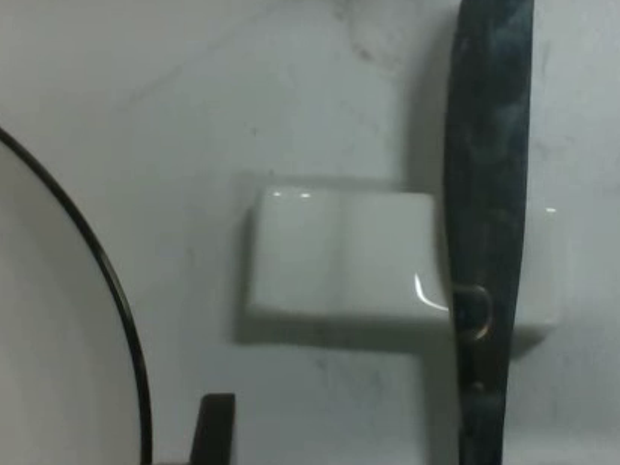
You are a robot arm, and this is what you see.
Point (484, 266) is 17 mm above the table.
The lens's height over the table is 210 mm.
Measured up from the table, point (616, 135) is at 0 mm.
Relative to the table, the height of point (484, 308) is 15 mm.
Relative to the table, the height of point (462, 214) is 18 mm.
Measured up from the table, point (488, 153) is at 22 mm.
